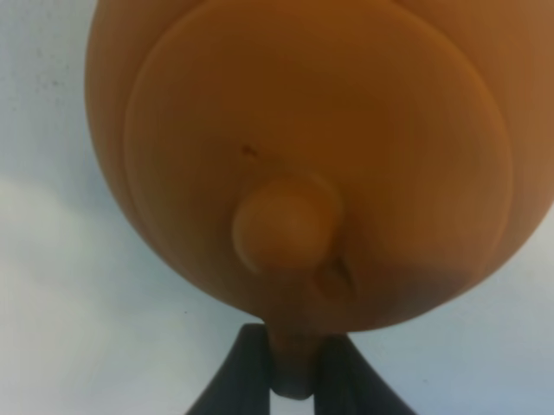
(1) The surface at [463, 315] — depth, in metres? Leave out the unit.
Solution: 0.185
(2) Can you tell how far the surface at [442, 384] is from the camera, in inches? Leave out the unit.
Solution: 8.2
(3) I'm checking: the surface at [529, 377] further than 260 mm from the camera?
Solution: no
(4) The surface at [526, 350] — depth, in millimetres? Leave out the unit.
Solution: 189
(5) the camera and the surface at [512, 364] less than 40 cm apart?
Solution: yes
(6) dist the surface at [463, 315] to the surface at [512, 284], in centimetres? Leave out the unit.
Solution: 2.1
